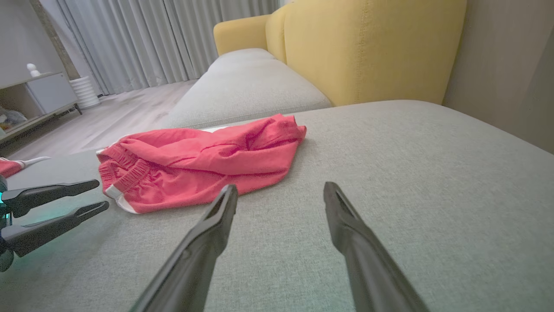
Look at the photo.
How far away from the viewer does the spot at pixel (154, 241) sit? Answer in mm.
I'd estimate 211 mm.
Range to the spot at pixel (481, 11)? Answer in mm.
About 491 mm.
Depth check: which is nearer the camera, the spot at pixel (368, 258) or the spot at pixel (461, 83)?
The spot at pixel (368, 258) sits closer.
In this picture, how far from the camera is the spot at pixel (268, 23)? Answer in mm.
Depth: 2199 mm.
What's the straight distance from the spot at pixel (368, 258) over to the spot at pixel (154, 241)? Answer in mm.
~212 mm
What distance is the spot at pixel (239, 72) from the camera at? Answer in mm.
The spot at pixel (239, 72) sits about 1039 mm away.
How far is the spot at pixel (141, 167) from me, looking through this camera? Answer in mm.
The spot at pixel (141, 167) sits about 257 mm away.
